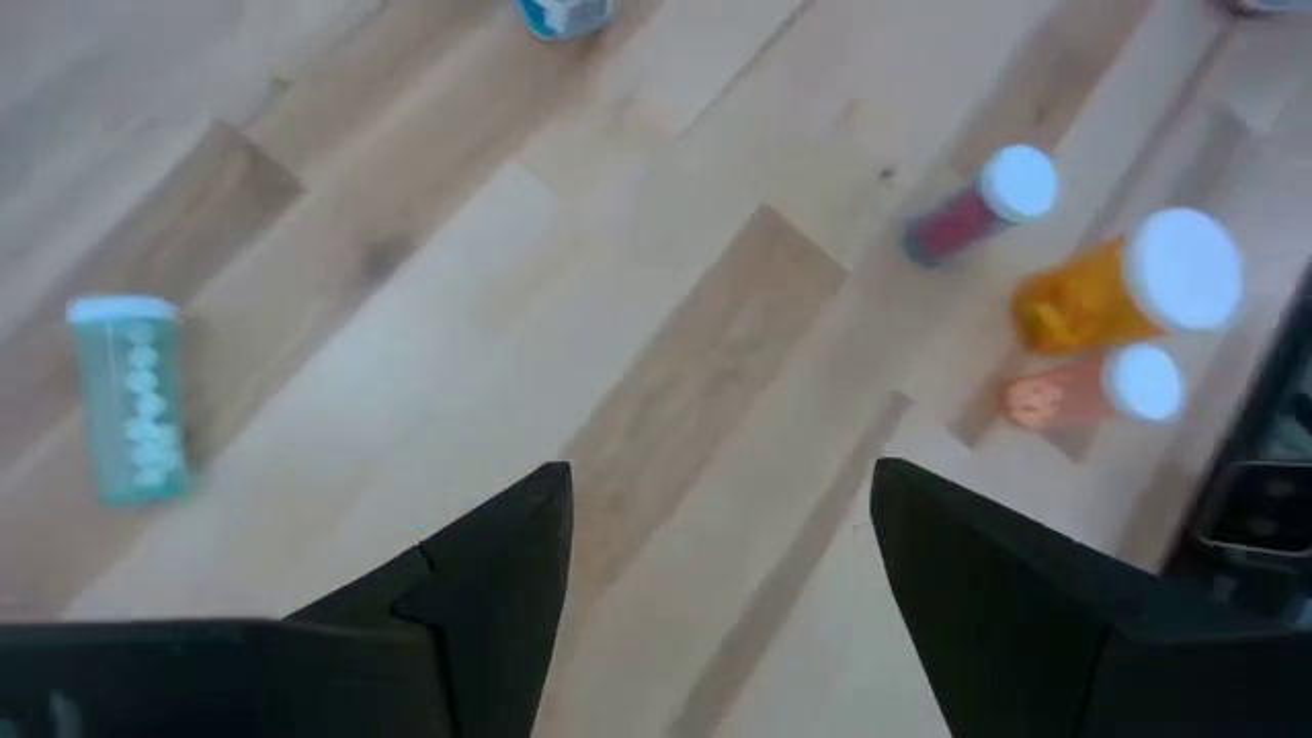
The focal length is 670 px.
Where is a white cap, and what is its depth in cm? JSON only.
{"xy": [1017, 177], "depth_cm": 22.8}
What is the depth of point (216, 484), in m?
0.218
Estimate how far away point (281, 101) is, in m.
0.243
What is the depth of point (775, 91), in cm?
28.5
